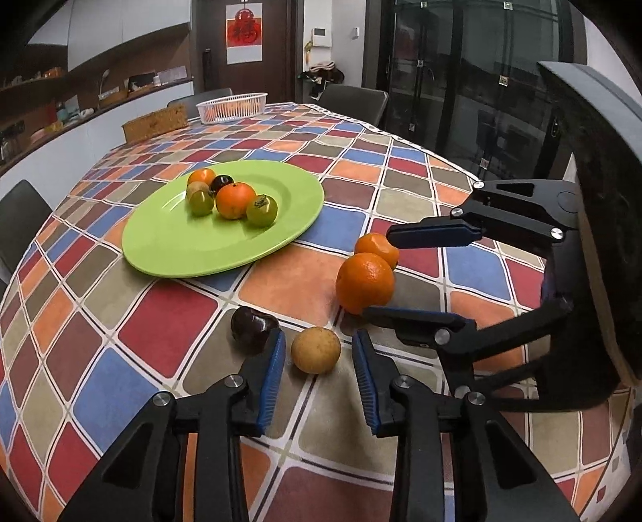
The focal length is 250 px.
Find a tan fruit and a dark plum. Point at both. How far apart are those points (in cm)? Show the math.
Tan fruit: at (315, 349), depth ~ 12.1 cm
Dark plum: at (251, 328), depth ~ 13.1 cm
Offset across the image ~ 3.7 cm
Depth offset = 13.1 - 12.1 = 1.0 cm
Distance = sqrt(offset across the image**2 + depth offset**2) = sqrt(3.7**2 + 1.0**2) = 3.8 cm
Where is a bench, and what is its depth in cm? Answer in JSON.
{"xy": [168, 333], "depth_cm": 14.4}
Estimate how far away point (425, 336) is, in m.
0.10
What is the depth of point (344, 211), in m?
0.25
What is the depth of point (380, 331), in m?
0.15
